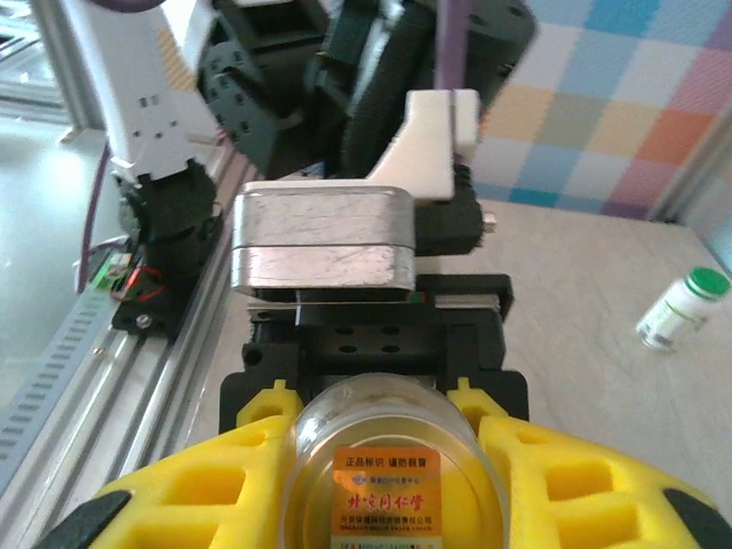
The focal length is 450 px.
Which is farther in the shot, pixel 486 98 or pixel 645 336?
pixel 645 336

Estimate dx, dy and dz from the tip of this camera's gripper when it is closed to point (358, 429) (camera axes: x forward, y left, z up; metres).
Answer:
(-0.019, 0.002, 0.010)

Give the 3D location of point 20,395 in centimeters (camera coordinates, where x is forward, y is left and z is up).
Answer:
(40.4, 30.9, -10.8)

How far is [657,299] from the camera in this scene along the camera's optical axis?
0.61 metres

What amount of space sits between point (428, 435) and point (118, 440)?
401 millimetres

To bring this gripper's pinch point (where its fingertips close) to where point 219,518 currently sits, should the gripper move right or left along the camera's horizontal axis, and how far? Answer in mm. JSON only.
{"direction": "left", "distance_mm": 20}

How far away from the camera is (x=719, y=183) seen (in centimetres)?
72.0

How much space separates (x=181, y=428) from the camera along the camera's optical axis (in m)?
0.40

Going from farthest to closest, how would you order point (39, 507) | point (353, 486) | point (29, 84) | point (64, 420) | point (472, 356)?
point (29, 84), point (64, 420), point (39, 507), point (472, 356), point (353, 486)

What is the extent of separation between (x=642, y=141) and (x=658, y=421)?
0.47 meters

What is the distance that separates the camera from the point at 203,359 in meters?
0.46

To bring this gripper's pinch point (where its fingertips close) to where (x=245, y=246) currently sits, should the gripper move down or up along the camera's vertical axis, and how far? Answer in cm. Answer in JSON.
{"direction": "up", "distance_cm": 4.2}

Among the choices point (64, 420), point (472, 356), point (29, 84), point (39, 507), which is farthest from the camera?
point (29, 84)

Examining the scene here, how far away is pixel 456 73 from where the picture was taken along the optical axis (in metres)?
0.12

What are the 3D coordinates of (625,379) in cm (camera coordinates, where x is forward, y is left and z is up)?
(50.6, -30.0, -11.7)

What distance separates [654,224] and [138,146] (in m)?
0.77

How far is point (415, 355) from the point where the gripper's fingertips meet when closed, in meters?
0.06

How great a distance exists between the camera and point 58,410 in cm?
39.8

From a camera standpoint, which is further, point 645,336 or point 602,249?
point 602,249

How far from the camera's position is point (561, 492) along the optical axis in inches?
2.58

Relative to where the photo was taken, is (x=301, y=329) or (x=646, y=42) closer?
(x=301, y=329)

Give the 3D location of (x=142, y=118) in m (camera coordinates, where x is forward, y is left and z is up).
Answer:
(0.385, 0.188, 0.136)

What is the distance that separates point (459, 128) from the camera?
0.363 ft

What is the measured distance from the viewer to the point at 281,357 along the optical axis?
15.1 cm

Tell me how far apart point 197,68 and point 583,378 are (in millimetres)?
482

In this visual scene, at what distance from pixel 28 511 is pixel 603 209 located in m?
0.90

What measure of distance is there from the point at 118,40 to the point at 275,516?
40.4 cm
